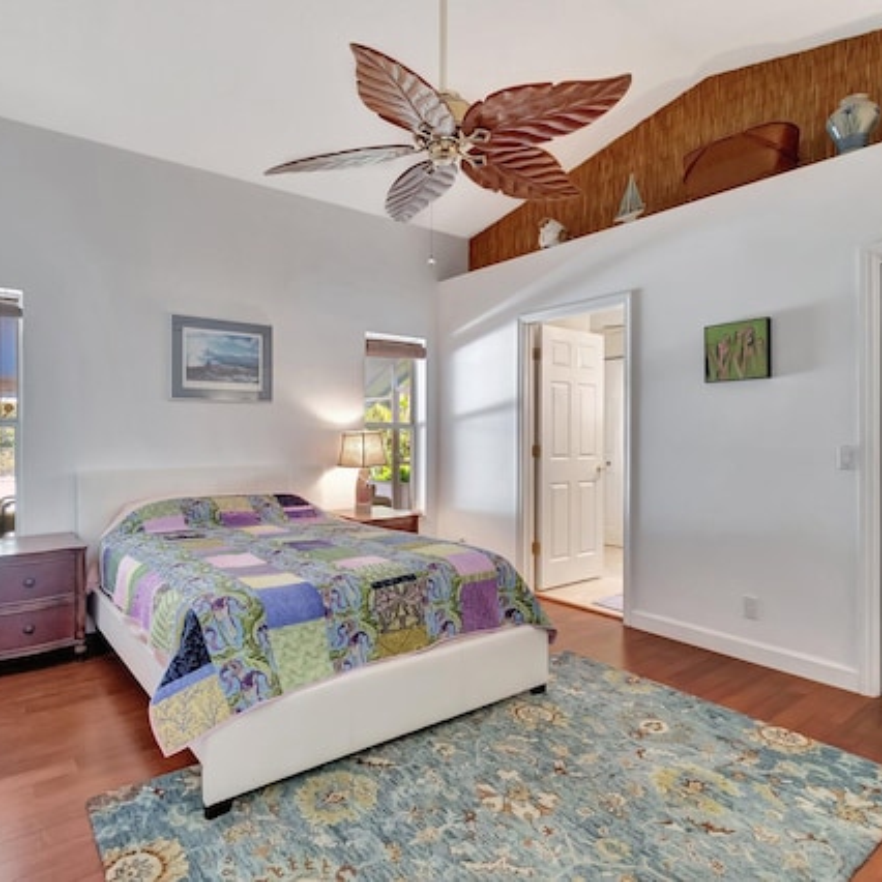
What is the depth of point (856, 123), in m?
2.887
